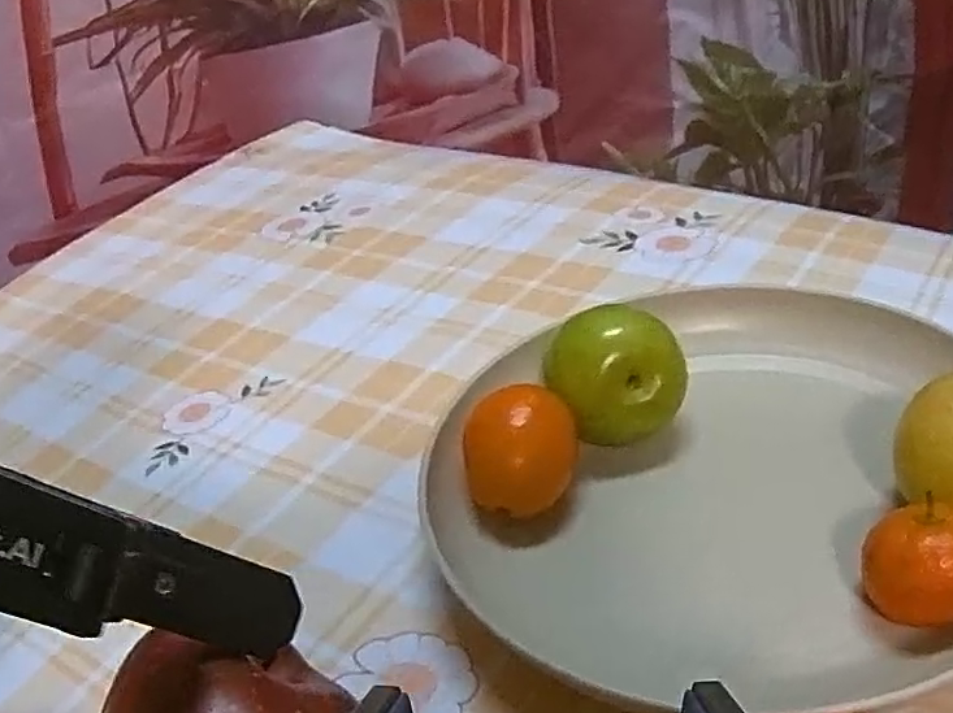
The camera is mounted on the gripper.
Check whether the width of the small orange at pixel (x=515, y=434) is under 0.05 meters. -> Yes.
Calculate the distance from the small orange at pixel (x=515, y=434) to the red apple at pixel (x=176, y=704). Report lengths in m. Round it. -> 0.13 meters.
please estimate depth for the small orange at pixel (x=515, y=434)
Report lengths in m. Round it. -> 0.29 meters.
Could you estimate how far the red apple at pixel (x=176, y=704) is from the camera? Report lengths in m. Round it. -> 0.19 meters.
